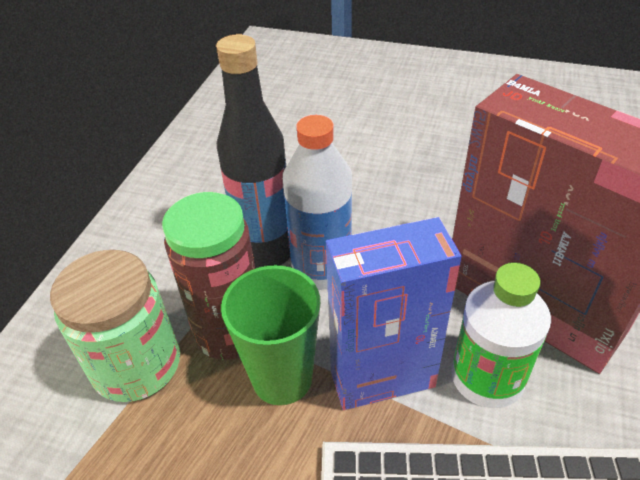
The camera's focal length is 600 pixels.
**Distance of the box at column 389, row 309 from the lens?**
Estimated at 416 mm.

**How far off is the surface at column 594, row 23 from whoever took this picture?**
It's about 2823 mm away.

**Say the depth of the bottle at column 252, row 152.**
Close to 511 mm.

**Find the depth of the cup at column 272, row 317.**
About 506 mm.

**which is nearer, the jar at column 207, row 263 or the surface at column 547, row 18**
The jar at column 207, row 263 sits closer.

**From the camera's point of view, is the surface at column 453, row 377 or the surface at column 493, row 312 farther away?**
The farther one is the surface at column 453, row 377.

